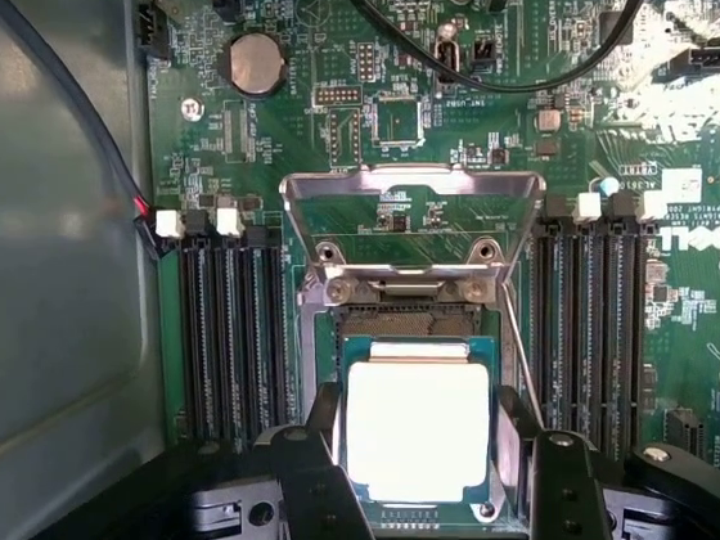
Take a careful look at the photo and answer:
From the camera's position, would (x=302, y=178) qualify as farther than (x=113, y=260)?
No

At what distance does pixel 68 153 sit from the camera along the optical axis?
14.5 centimetres

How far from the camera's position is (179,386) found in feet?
0.63

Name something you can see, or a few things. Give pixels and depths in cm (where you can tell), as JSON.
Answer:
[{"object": "green board", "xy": [391, 115], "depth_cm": 17.6}, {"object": "plate", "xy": [409, 185]}, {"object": "cpu", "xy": [417, 431], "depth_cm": 14.0}, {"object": "socket", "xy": [409, 320], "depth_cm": 17.7}]

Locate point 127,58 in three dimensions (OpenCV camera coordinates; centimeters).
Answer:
(-8.0, -7.3, 17.5)

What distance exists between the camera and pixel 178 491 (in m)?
0.09

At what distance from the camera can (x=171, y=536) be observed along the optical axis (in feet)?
0.30

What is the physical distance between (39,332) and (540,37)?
177 mm

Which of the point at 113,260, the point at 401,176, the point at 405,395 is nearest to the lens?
the point at 401,176

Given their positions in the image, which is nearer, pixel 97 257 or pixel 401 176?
pixel 401 176

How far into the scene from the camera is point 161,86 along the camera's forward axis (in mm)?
183

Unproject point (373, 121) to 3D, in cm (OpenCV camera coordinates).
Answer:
(0.5, -5.2, 17.7)

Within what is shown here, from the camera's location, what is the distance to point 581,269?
0.17 meters

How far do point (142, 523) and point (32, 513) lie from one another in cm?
7.0

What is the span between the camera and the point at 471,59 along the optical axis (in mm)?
163

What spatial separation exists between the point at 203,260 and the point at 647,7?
0.18 meters

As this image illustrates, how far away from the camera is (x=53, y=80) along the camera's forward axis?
0.14 metres

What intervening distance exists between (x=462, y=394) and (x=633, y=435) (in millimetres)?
81
